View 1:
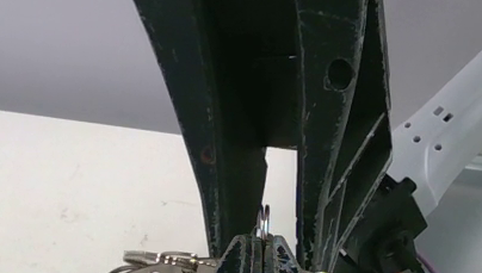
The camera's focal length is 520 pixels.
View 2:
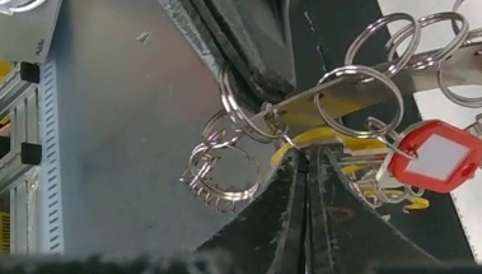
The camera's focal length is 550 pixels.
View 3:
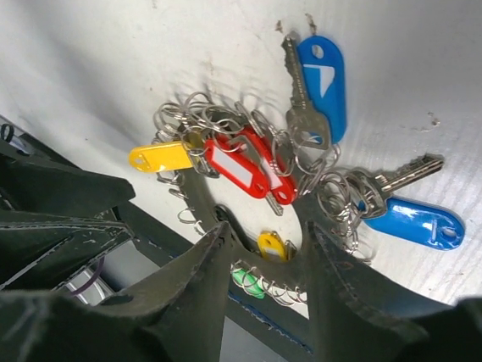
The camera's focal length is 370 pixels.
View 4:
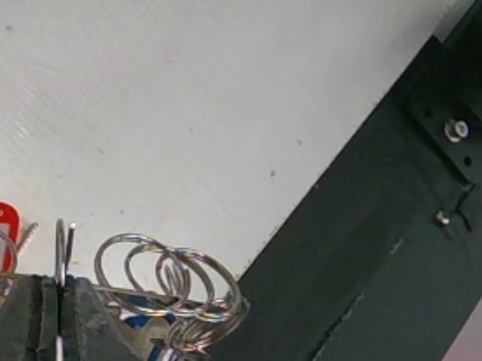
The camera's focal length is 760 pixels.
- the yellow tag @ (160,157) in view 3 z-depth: 24.1 centimetres.
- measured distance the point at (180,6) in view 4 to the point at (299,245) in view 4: 14.5 centimetres.
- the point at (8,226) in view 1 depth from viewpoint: 52.9 centimetres.
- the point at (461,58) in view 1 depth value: 66.6 centimetres.
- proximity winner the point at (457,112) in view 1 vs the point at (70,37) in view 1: The point at (457,112) in view 1.
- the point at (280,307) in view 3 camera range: 32.6 centimetres.
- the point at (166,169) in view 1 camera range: 62.6 centimetres.
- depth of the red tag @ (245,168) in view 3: 20.5 centimetres.
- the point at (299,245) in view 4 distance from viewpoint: 43.1 centimetres.
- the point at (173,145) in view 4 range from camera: 39.7 centimetres.
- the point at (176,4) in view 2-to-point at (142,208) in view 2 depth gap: 44.6 centimetres.
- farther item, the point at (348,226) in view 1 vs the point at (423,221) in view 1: The point at (423,221) in view 1.
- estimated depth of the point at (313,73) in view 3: 15.1 centimetres.
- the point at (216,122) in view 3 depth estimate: 21.0 centimetres.
